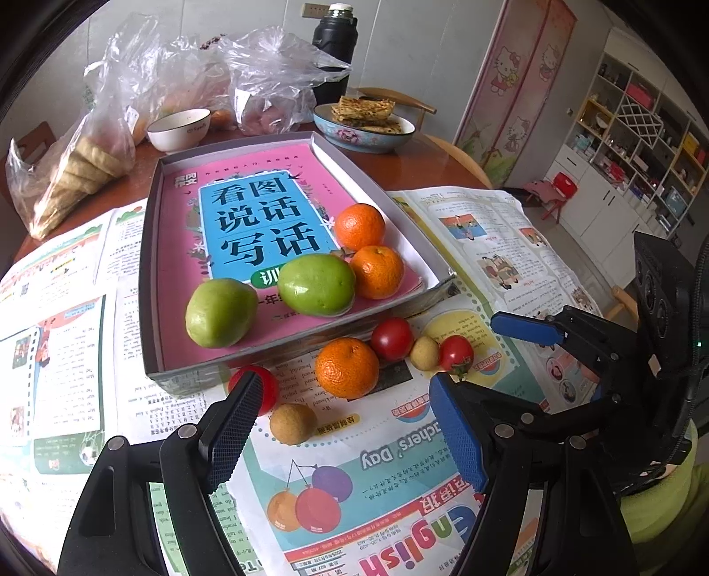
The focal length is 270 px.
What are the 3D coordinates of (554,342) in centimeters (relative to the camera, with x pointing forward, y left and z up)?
(15.9, -15.2, -2.9)

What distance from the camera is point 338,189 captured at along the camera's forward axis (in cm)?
30.0

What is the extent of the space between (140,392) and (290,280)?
138mm

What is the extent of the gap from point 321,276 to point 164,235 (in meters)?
0.178

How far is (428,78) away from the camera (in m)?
1.025

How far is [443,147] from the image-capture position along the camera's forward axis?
576 mm

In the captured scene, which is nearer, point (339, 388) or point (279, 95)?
point (339, 388)

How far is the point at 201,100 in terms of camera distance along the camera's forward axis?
35.5 centimetres

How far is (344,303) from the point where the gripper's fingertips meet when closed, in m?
0.056

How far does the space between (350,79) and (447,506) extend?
1.402 metres

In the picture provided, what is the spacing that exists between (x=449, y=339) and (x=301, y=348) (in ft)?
0.352

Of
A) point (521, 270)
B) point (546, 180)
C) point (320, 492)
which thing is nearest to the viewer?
point (320, 492)

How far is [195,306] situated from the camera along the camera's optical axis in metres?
0.141

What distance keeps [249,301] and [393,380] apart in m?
0.112

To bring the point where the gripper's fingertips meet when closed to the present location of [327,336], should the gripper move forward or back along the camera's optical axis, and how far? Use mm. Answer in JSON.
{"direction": "forward", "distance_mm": 39}

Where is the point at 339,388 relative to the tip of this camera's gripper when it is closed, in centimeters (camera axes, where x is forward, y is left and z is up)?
(2.5, 0.6, -1.5)

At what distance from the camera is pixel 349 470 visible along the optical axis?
0.474ft

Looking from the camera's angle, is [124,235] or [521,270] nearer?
[124,235]

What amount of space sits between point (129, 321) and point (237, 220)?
0.457 ft

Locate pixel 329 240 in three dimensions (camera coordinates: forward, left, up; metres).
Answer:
(0.247, 0.018, 0.058)

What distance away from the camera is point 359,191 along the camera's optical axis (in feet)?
0.948

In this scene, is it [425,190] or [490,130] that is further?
[490,130]

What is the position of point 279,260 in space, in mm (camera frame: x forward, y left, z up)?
(222, 58, 36)

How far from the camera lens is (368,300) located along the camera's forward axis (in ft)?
0.675

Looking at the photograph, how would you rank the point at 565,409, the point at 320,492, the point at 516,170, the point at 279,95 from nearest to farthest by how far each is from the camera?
the point at 320,492, the point at 565,409, the point at 279,95, the point at 516,170

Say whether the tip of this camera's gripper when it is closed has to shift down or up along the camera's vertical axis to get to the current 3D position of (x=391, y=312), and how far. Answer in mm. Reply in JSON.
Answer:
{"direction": "up", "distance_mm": 29}

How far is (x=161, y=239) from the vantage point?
8.40 inches
